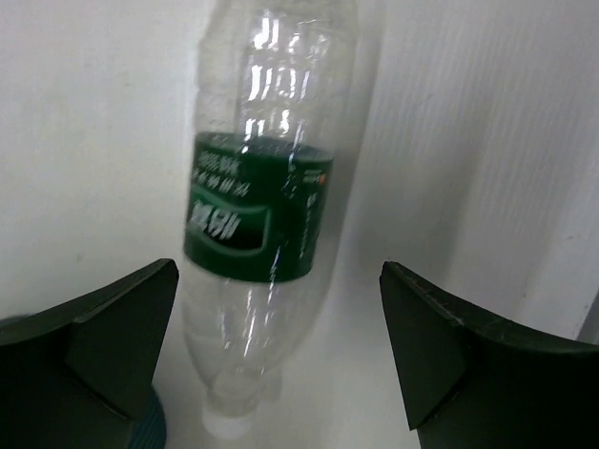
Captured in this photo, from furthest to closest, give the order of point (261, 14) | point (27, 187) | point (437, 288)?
point (27, 187)
point (261, 14)
point (437, 288)

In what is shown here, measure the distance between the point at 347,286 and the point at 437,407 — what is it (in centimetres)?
12.7

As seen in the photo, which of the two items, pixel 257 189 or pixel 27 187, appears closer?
pixel 257 189

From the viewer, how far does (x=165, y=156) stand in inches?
8.23

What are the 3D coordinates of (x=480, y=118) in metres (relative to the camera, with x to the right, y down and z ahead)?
(0.090, -0.053, 0.188)

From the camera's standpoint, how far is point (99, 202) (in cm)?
22.1

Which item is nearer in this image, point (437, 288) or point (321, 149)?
point (437, 288)

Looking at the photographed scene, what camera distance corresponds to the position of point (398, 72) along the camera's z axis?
0.609ft

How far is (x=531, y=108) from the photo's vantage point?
185mm

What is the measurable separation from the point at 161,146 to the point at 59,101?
6.3 centimetres

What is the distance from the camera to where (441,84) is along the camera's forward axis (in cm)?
18.5

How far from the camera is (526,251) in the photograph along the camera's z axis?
0.673ft

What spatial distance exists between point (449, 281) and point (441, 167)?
0.216 feet

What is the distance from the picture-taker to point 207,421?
0.262m

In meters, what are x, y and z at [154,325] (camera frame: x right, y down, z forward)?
(-0.050, 0.035, 0.126)

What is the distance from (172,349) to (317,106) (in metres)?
0.181

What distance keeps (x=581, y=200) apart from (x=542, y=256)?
1.35 inches

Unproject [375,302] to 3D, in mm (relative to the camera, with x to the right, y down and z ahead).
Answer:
(45, 46, 222)

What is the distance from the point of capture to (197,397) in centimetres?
25.6

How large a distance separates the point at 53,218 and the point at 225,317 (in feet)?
0.406

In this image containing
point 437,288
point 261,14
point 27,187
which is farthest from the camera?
point 27,187

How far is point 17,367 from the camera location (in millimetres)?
64

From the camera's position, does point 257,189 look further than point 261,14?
No
